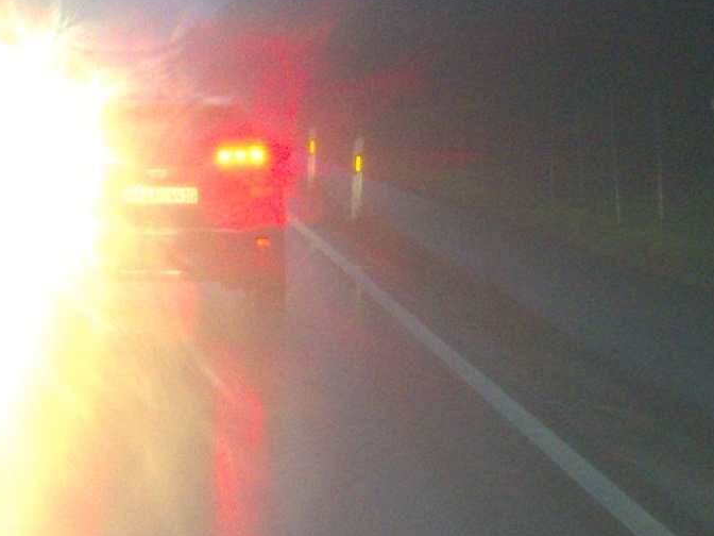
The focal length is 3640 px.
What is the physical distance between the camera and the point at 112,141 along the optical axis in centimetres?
2394

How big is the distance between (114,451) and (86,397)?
0.40 m

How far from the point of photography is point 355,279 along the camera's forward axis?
945 inches

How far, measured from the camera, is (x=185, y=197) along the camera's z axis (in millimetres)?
23907

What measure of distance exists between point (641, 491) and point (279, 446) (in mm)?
10056

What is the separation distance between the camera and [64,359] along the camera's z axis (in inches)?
937

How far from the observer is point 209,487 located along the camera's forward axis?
2397cm

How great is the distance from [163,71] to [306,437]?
2.57 metres

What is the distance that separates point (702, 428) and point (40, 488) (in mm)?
8183

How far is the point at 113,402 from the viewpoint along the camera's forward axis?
2397 cm

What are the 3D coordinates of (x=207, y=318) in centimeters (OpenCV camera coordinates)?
(-99, 33, 2407)

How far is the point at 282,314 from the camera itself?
23.9 metres

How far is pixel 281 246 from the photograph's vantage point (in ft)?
78.6

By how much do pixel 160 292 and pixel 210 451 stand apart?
1099 mm

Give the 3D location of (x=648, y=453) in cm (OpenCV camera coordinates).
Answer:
(135, 85, 1706)

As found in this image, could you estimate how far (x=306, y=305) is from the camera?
24.0m

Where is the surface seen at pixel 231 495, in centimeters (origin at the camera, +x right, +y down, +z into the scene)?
(-83, 148, 2396)

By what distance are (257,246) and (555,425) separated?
21.8ft
